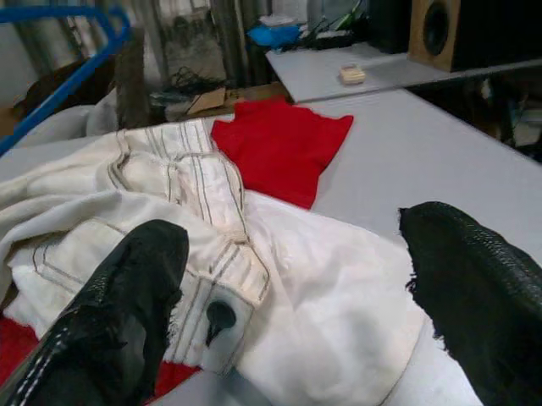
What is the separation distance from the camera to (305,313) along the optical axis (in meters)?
0.231

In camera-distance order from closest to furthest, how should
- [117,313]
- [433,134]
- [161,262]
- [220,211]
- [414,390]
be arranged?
1. [117,313]
2. [161,262]
3. [414,390]
4. [220,211]
5. [433,134]

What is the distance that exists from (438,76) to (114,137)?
640 millimetres

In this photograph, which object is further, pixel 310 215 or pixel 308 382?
pixel 310 215

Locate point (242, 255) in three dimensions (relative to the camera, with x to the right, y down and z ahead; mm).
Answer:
(-17, 33, 200)

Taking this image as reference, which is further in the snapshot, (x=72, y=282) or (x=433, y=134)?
(x=433, y=134)

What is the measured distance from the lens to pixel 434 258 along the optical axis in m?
0.084

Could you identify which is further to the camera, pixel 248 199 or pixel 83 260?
pixel 248 199

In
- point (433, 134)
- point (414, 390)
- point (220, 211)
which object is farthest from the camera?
point (433, 134)

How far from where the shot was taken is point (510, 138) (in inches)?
35.48

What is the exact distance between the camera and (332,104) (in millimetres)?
641

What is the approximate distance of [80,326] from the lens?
57 mm

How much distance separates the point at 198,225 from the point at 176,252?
0.111 metres

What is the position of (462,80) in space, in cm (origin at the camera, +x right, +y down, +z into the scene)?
(39.6, -24.5, 70.7)

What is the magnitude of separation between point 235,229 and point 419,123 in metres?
0.372

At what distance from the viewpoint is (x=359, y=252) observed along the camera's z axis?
277 mm

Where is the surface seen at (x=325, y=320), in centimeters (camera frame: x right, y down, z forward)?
(3.6, 8.0, 22.5)

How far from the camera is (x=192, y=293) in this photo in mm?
179

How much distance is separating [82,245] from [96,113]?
122.4 cm

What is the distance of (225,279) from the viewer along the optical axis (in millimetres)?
181

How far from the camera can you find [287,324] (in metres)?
0.215

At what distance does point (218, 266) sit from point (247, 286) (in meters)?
0.019

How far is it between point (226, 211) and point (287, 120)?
0.281 metres
